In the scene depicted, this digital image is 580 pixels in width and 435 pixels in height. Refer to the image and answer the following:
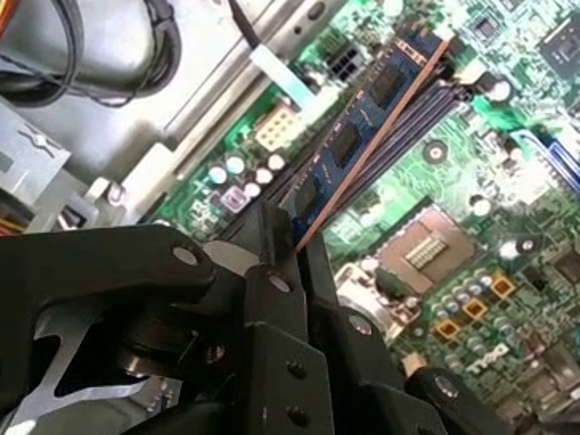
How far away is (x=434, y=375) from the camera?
11.9 centimetres

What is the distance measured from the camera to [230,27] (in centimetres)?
29.3

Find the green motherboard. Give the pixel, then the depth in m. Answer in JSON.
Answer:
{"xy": [544, 203], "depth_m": 0.326}

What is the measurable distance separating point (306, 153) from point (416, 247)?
8.1 centimetres

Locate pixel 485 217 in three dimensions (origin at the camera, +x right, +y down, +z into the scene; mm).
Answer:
(99, 0, 328)

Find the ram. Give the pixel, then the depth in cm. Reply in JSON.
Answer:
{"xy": [360, 121], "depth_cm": 14.3}

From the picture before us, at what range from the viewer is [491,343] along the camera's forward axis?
36.5 cm

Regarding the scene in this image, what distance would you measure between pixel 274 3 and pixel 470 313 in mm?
190

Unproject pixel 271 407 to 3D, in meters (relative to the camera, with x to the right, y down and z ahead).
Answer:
(-0.002, 0.024, 0.078)

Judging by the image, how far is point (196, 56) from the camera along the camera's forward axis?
0.297 metres

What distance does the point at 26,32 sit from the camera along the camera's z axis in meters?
0.284

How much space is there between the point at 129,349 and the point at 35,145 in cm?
17.4

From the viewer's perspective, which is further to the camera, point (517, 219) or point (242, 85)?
point (517, 219)

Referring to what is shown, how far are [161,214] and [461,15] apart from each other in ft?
0.545

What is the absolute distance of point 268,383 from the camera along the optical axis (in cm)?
8.2

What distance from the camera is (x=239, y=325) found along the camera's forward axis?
0.105m

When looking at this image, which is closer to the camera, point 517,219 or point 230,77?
point 230,77

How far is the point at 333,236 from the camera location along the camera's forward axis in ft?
1.074

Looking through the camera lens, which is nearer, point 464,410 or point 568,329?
point 464,410
